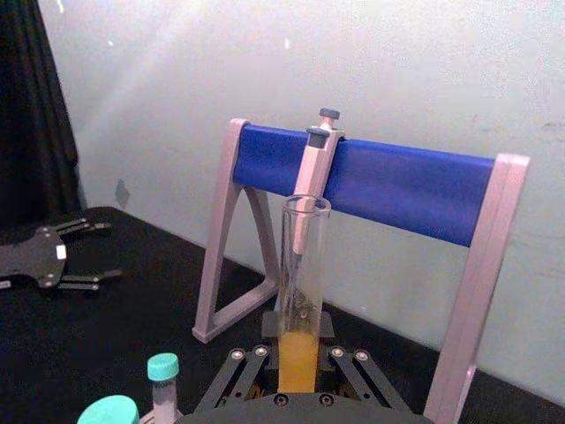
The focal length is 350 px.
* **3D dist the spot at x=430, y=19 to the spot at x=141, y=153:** 60.1cm.
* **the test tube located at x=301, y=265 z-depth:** 11.9cm.
